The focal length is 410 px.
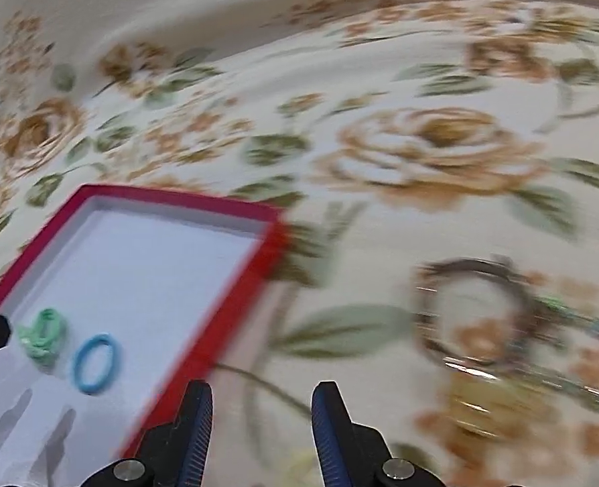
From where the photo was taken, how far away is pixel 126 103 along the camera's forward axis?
0.491m

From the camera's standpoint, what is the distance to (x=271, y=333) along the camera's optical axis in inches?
8.61

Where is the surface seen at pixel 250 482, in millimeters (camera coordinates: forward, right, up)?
(160, -20, -105)

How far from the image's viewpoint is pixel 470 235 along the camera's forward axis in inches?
8.56

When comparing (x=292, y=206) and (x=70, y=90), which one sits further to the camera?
(x=70, y=90)

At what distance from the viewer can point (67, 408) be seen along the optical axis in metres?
0.212

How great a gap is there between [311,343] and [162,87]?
0.418 meters

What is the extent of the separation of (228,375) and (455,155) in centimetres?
20.0

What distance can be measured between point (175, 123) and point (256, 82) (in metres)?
0.098

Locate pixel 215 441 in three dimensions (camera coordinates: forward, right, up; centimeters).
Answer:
(17.9, -3.9, -9.5)

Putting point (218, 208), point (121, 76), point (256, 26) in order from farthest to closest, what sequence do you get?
1. point (121, 76)
2. point (256, 26)
3. point (218, 208)

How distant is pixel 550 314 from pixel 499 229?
58 mm

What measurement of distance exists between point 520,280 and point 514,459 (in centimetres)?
8.9

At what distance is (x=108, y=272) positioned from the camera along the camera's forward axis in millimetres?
288

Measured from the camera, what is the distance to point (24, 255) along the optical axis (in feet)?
0.972

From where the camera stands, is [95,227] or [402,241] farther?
[95,227]

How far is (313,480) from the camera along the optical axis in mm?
154

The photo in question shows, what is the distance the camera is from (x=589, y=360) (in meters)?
0.151

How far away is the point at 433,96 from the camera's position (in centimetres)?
31.4

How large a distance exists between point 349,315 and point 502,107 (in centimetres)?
21.0

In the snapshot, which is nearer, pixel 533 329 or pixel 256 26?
pixel 533 329

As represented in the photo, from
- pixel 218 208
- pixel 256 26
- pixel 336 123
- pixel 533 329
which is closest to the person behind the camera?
pixel 533 329

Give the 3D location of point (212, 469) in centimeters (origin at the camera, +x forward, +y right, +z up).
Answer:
(16.8, -3.9, -10.5)
